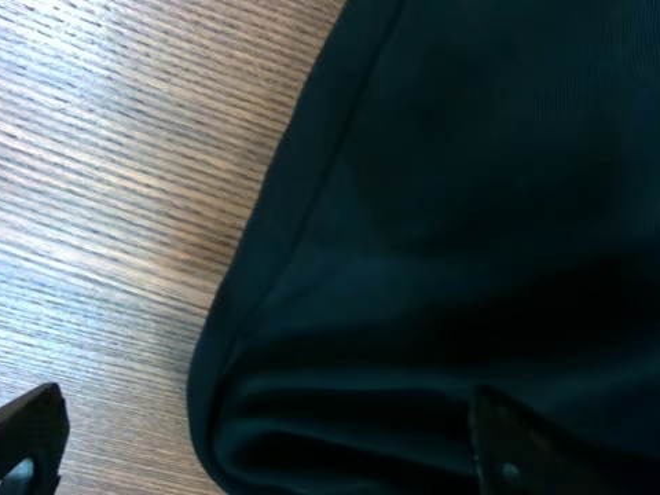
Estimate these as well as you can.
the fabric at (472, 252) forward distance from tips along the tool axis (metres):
0.039
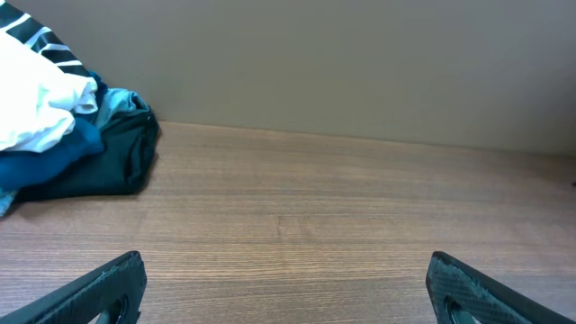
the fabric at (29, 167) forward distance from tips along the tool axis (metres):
0.205
